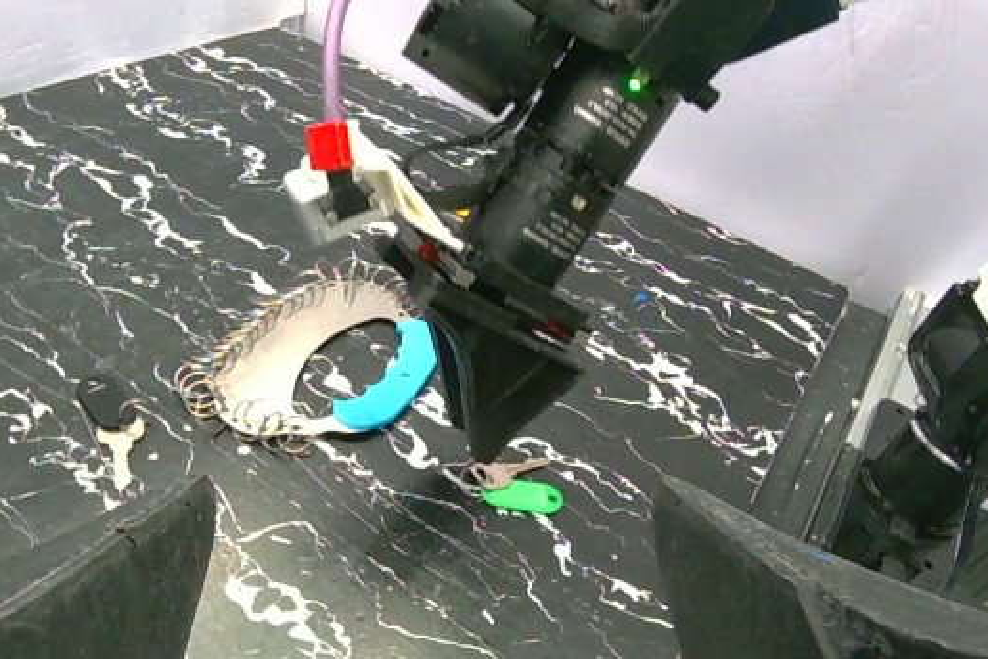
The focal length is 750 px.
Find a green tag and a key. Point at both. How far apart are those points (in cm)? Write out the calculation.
Green tag: pixel (525, 495), depth ≈ 44.0 cm
Key: pixel (117, 441), depth ≈ 41.6 cm
Difference in the image plane ≈ 23.2 cm
Depth difference = 44.0 - 41.6 = 2.4 cm
Distance = √(difference in the image plane² + depth difference²) = √(23.2² + 2.4²) = 23.3 cm
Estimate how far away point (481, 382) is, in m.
0.374
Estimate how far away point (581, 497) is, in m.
0.451
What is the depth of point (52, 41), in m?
0.681
